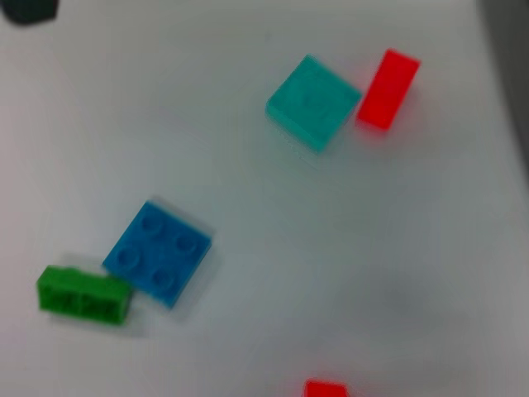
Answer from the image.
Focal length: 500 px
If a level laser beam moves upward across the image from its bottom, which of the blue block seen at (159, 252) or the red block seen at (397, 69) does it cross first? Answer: The blue block
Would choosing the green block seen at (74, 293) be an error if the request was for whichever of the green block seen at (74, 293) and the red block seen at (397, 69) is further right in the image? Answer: Yes
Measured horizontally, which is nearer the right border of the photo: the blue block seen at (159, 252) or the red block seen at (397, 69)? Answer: The red block
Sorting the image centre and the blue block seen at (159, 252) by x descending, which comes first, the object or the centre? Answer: The centre
